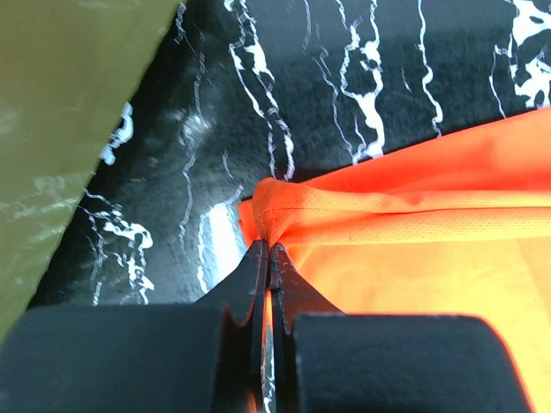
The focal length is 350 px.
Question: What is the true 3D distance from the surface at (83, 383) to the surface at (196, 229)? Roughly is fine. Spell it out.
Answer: one hundred ninety-one millimetres

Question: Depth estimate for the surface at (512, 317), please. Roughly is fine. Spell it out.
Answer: two hundred seventeen millimetres

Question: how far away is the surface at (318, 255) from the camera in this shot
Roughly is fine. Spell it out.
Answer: two hundred eight millimetres

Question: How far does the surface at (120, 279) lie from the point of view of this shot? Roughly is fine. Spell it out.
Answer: two hundred twenty-four millimetres

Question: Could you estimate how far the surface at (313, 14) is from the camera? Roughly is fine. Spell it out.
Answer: one hundred ninety-seven millimetres

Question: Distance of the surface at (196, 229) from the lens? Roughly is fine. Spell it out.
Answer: two hundred seventeen millimetres

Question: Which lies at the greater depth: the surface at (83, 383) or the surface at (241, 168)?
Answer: the surface at (241, 168)

